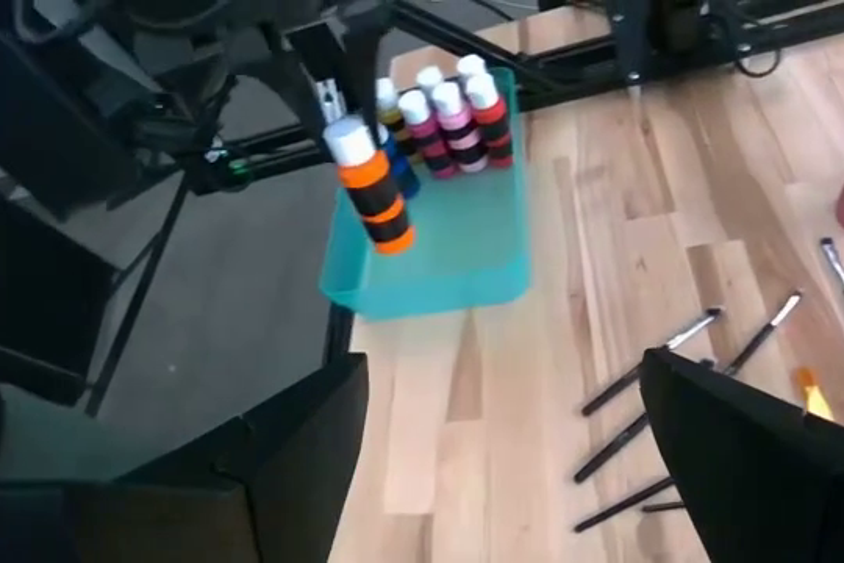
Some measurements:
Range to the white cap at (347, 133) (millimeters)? 305 mm
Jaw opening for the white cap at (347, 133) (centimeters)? 2.6 cm
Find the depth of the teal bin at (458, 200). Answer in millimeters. 548 mm
